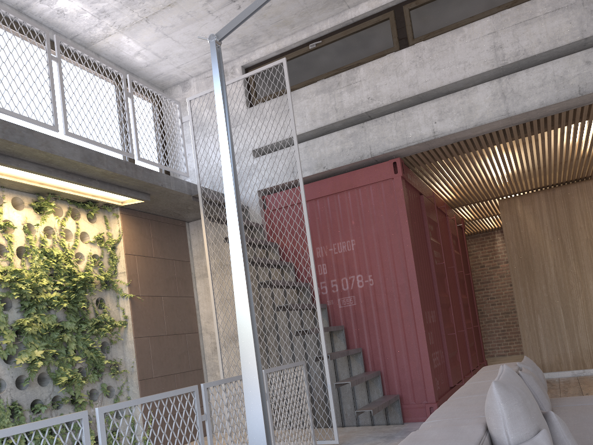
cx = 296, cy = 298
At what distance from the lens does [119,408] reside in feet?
9.90

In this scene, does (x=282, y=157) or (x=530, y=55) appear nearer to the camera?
(x=530, y=55)

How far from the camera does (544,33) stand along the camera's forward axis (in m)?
5.21

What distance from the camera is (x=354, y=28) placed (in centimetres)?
623

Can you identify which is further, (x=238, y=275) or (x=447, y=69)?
(x=447, y=69)

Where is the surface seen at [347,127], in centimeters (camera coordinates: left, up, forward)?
(-65, 218, 648)

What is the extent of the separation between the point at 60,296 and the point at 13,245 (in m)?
0.67

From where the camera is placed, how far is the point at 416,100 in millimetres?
5955

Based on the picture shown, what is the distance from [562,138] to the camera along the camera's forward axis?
6289mm

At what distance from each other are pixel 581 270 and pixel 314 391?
5.25 meters

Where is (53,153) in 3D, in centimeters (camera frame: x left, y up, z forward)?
(209, 125, 437)

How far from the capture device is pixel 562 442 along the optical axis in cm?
212

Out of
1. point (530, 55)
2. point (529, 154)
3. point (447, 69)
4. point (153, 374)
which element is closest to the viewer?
point (530, 55)

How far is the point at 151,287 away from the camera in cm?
636

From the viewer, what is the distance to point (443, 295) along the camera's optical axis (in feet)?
23.4

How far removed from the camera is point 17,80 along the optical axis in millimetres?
5343

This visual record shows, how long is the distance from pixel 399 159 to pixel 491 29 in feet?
5.29

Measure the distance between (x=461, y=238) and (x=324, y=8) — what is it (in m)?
5.36

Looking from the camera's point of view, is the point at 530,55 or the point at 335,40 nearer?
the point at 530,55

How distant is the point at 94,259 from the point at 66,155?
1.61 metres

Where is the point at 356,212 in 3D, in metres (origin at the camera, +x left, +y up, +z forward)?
(-0.74, 1.07, 6.25)

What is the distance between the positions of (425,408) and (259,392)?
3.97 metres

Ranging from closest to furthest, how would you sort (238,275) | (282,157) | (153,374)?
(238,275), (153,374), (282,157)
